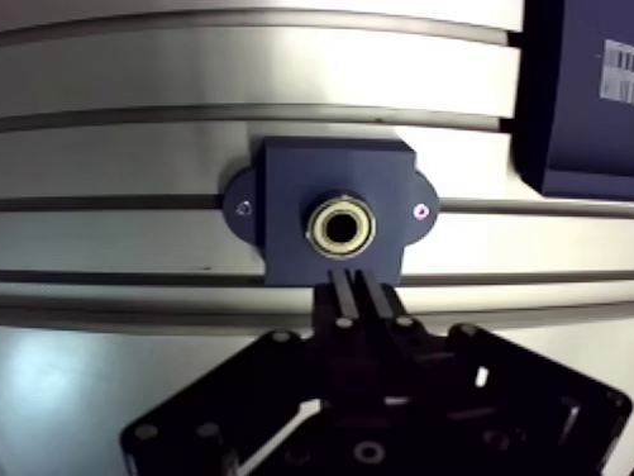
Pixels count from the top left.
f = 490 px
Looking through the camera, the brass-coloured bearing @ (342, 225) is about 0.246 m away.
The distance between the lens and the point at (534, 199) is 0.281 m.
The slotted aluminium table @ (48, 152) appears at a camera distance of 0.239 m.
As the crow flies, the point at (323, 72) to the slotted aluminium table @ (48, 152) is 0.157 m.
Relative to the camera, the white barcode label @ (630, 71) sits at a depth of 0.244 m.
